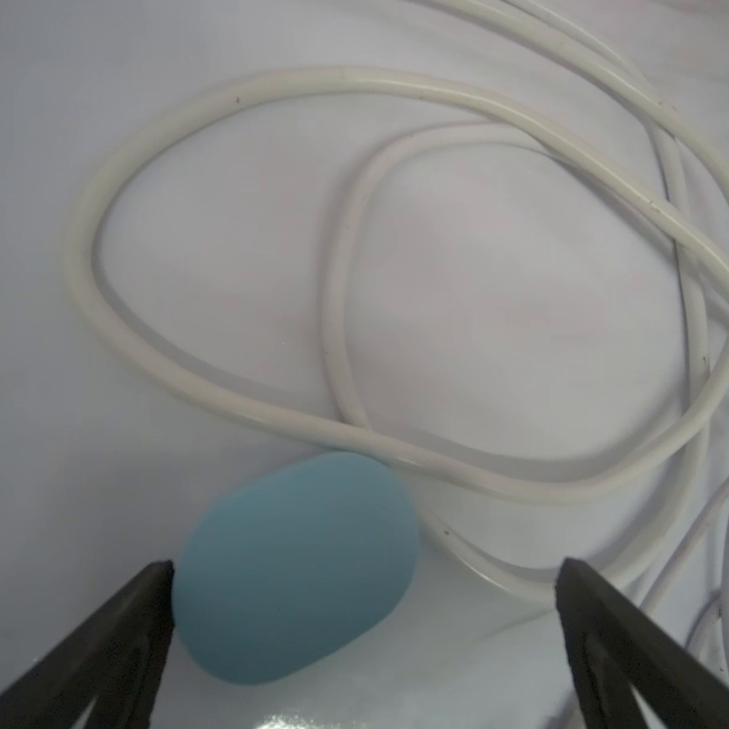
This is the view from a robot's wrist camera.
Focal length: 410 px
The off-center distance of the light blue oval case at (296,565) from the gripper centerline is 16 mm left.
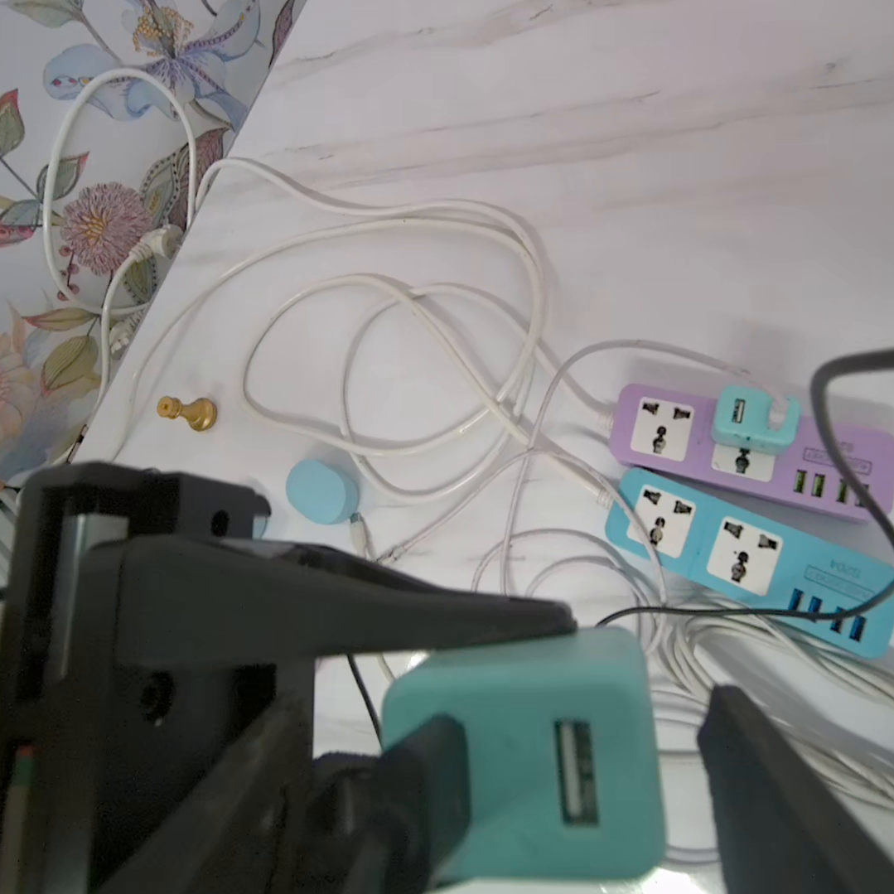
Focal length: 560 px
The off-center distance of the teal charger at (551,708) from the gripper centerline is 9 mm right.
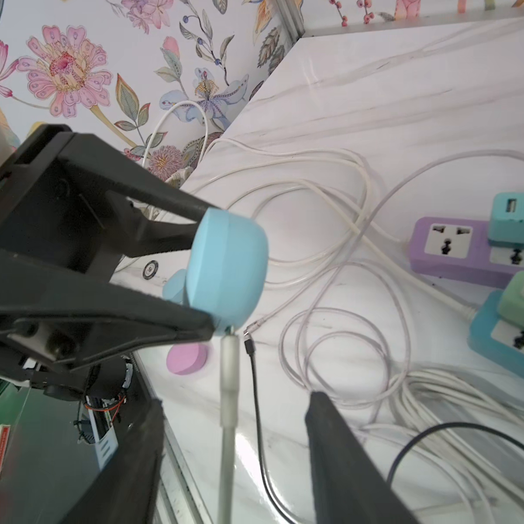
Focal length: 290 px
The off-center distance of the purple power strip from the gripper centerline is 214 mm right.
